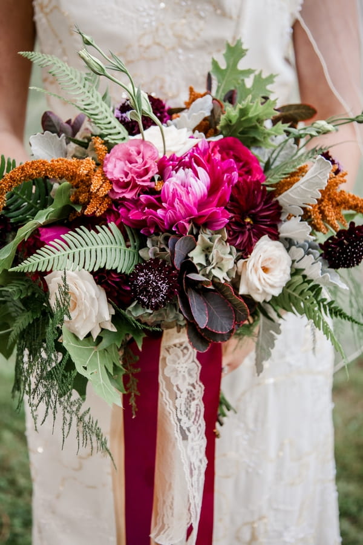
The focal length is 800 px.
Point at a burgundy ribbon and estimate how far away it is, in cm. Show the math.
Location: (147, 442)
Edge pixels: (149, 544), (160, 339)
Size in the image = sqrt((160 - 149)^2 + (544 - 339)^2) = 205 px
Actual size: about 29.4 cm
Distance = focal length * actual size / size in the image = 800 * 29.4 / 205 = 114.7 cm
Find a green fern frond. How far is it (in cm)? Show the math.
Location: (87, 251)
Edge pixels: (9, 269), (138, 245)
Size in the image = sqrt((138 - 9)^2 + (269 - 245)^2) = 131 px
Actual size: about 15.3 cm
Distance = focal length * actual size / size in the image = 800 * 15.3 / 131 = 93.4 cm
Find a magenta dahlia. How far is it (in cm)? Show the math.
Location: (192, 192)
Edge pixels: (143, 232), (230, 159)
Size in the image = sqrt((230 - 143)^2 + (232 - 159)^2) = 114 px
Actual size: about 13.7 cm
Distance = focal length * actual size / size in the image = 800 * 13.7 / 114 = 96.1 cm
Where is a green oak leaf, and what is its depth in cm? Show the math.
Location: (94, 364)
Edge pixels: (64, 326), (121, 404)
Size in the image = sqrt((121 - 64)^2 + (404 - 326)^2) = 97 px
Actual size: about 11.7 cm
Distance = focal length * actual size / size in the image = 800 * 11.7 / 97 = 96.5 cm
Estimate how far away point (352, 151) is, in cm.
136.6
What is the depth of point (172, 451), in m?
1.103
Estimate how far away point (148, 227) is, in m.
0.976
